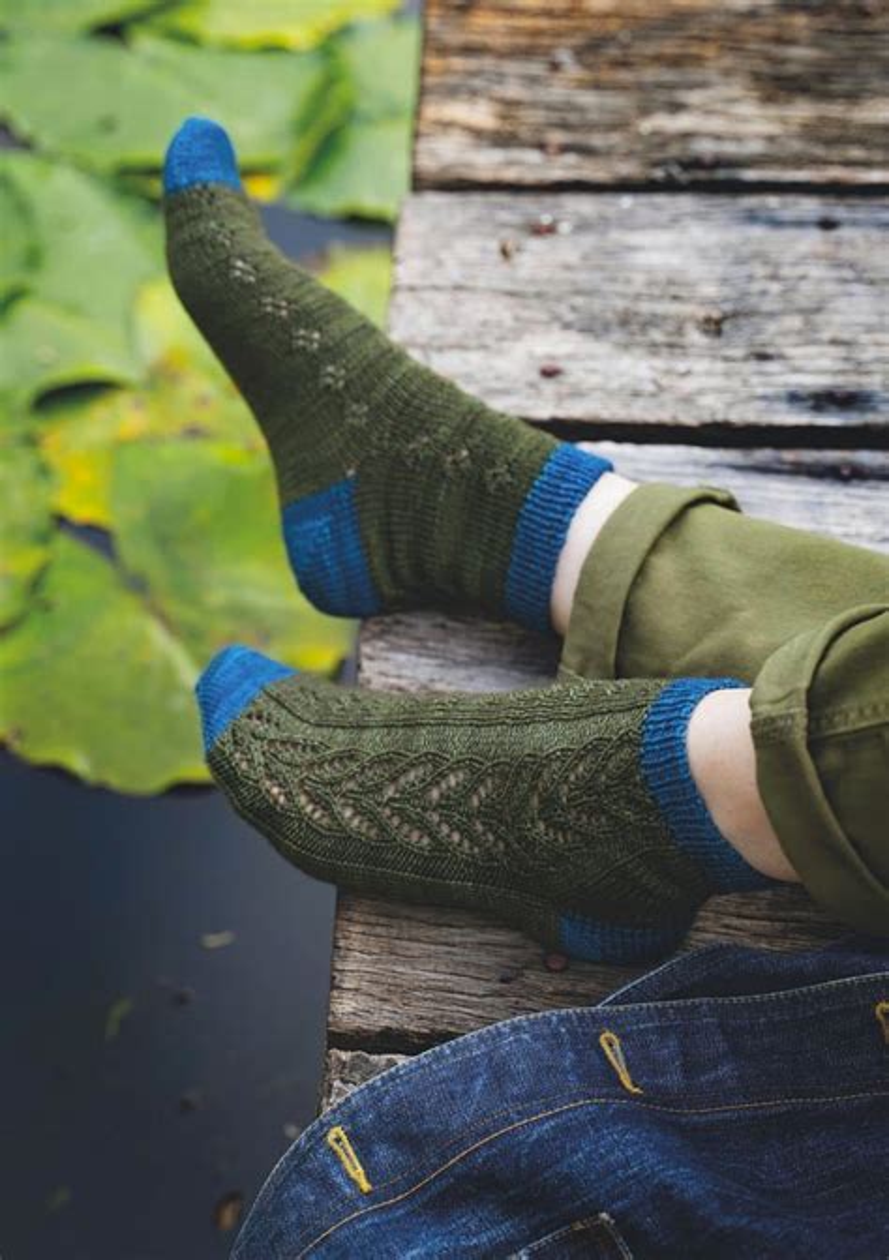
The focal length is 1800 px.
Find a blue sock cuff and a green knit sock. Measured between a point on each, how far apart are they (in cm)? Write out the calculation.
Blue sock cuff: pixel (685, 788), depth ~ 73.9 cm
Green knit sock: pixel (481, 799), depth ~ 80.2 cm
Offset across the image ~ 8.3 cm
Depth offset = 80.2 - 73.9 = 6.3 cm
Total distance = sqrt(offset across the image**2 + depth offset**2) = sqrt(8.3**2 + 6.3**2) = 10.4 cm
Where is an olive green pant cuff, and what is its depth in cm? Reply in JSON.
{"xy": [621, 572], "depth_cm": 82.5}
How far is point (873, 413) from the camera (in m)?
0.959
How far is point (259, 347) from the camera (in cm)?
96.0
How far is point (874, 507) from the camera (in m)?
0.928
